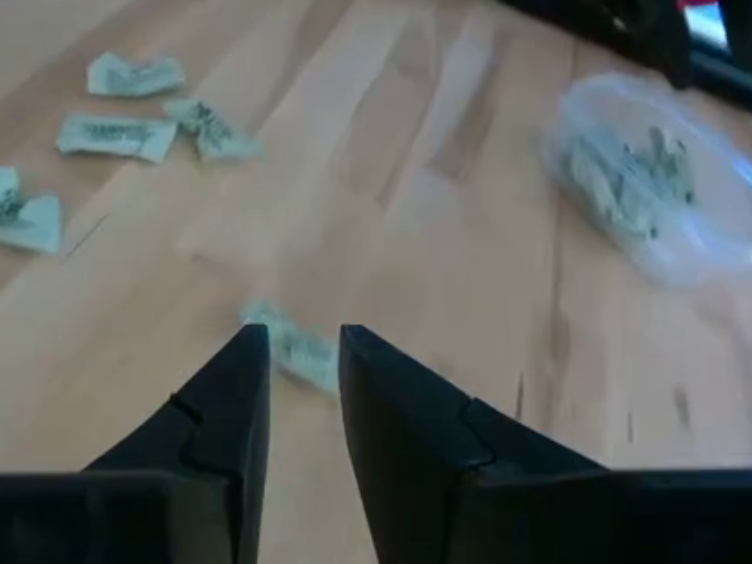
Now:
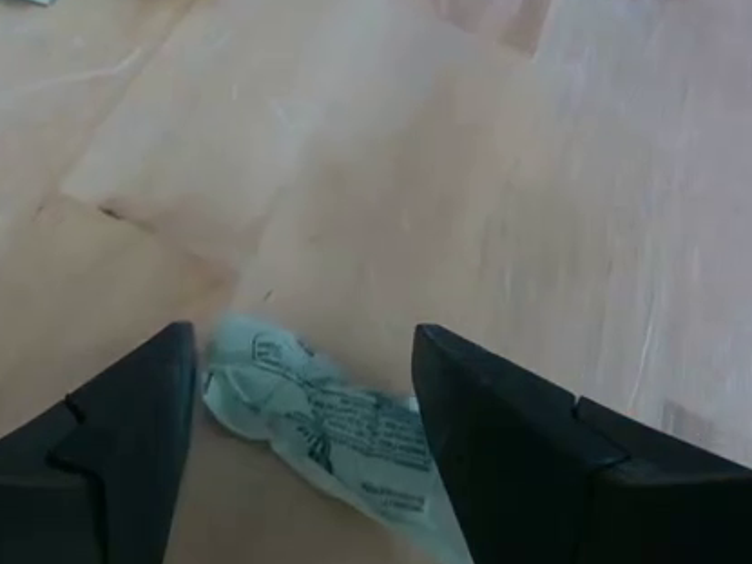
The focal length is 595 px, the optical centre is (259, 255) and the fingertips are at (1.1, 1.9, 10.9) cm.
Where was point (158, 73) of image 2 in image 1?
[214, 200]
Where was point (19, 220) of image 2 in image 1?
[157, 258]
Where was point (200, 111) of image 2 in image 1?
[234, 219]
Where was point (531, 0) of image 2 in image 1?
[390, 181]
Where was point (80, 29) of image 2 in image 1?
[176, 178]
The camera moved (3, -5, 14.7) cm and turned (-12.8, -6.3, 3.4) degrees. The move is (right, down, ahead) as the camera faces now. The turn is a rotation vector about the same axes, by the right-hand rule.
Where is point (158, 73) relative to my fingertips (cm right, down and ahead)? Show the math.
Match in image 1: (214, 200)
Lens distortion: small
Corrected for the turn = (214, 200) rotated by (12.8, 6.3, -3.4) degrees = (272, 62)
Parallax in x = 272 - 158 = 114 px
Pixels from centre = 272 - 259 = 13 px
Depth = (focal length * move right - pixels from centre * move ahead) / parallax = (595 * 3 - 13 * 14.7) / 114 = (1785 - 191.1) / 114 = 1593.9 / 114 = 14.0 cm
Right of the camera = (x - centre x) * depth / focal length = (158 - 259) * 14.0 / 595 = -2.4 cm
Down from the camera = (y - centre y) * depth / focal length = (73 - 255) * 14.0 / 595 = -4.3 cm
Offset = (right, down, depth) - fingertips = (-2.4, -4.3, 14.0) - (1.1, 1.9, 10.9) = (-3.5, -6.2, 3.1) cm
Between the fingers? no
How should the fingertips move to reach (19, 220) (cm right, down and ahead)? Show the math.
Match in image 1: (157, 258)
Lens distortion: small
Corrected for the turn = (157, 258) rotated by (12.8, 6.3, -3.4) degrees = (218, 128)
Parallax in x = 218 - 19 = 199 px
Pixels from centre = 218 - 259 = -41 px
Depth = (focal length * move right - pixels from centre * move ahead) / parallax = (595 * 3 - (-41) * 14.7) / 199 = (1785 - (-602.7)) / 199 = 2387.7 / 199 = 12.0 cm
Right of the camera = (x - centre x) * depth / focal length = (19 - 259) * 12.0 / 595 = -4.8 cm
Down from the camera = (y - centre y) * depth / focal length = (220 - 255) * 12.0 / 595 = -0.7 cm
Offset = (right, down, depth) - fingertips = (-4.8, -0.7, 12.0) - (1.1, 1.9, 10.9) = (-5.9, -2.6, 1.1) cm
Between the fingers? no
